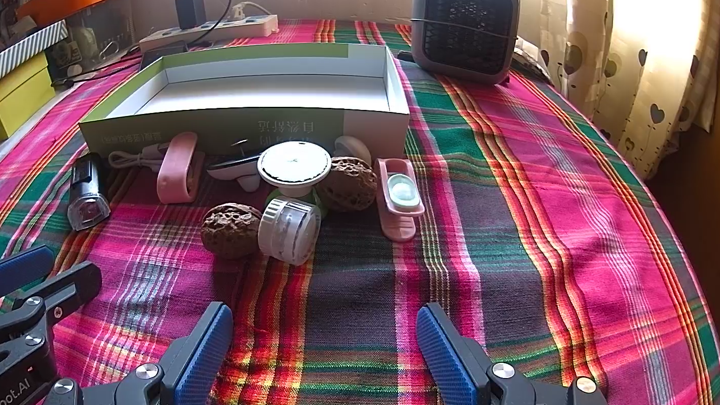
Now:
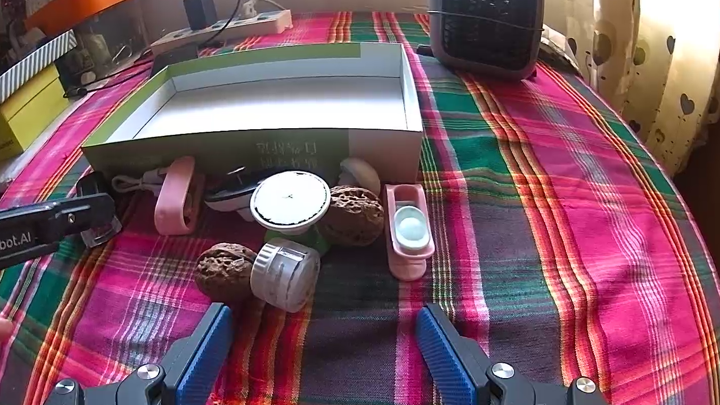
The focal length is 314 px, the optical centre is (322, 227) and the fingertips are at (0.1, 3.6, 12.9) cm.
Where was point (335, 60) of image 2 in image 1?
[324, 59]
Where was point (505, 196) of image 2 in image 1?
[482, 177]
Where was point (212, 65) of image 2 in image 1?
[204, 59]
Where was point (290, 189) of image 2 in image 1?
[294, 154]
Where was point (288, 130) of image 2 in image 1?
[289, 109]
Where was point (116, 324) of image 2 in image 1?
[112, 288]
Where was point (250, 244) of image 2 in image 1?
[254, 205]
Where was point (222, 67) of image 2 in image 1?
[213, 61]
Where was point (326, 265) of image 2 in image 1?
[325, 228]
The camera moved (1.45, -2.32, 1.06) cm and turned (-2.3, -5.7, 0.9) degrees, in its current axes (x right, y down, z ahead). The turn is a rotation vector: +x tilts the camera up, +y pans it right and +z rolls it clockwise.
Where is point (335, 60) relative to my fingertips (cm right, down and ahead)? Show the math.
Match in image 1: (324, 59)
Lens distortion: too large to triangulate
Depth by eye ≈ 25.3 cm
Right of the camera ≈ 1.2 cm
Down from the camera ≈ -15.0 cm
From the fingertips = (right, down, depth) − fingertips = (1.2, -15.0, 25.3) − (0.1, 3.6, 12.9) = (1.1, -18.6, 12.4) cm
Would the fingertips close on that exact spot? no
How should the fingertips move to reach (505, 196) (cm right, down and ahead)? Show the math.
Match in image 1: (482, 177)
Lens distortion: too large to triangulate
Depth by eye ≈ 15.8 cm
Right of the camera ≈ 10.5 cm
Down from the camera ≈ -1.8 cm
From the fingertips = (right, down, depth) − fingertips = (10.5, -1.8, 15.8) − (0.1, 3.6, 12.9) = (10.4, -5.4, 2.9) cm
Would the fingertips close on that exact spot? no
